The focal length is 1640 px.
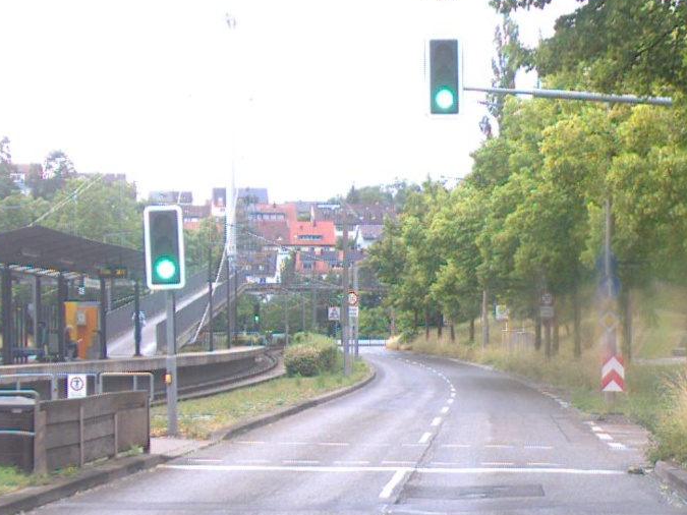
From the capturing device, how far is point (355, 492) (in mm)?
18778

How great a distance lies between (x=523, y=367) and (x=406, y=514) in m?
60.6

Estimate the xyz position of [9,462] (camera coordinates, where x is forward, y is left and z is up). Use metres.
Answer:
(18.02, 3.55, -2.10)

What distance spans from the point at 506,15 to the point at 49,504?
6.49m

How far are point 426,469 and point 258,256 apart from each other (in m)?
40.6

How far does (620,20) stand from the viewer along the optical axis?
548 inches

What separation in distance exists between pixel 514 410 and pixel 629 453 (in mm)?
10338

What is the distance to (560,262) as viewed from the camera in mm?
58496

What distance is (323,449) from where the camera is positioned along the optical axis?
88.3ft

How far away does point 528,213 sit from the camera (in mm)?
58997

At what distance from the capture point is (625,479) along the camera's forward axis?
20340mm

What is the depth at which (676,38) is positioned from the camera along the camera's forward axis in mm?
15762

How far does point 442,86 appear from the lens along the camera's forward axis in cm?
2755

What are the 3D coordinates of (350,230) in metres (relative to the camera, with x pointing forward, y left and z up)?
(62.74, -0.30, 0.97)

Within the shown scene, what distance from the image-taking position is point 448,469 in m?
22.4

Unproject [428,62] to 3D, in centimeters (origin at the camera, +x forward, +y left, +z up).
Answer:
(2755, -143, 310)

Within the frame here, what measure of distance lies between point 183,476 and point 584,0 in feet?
29.0
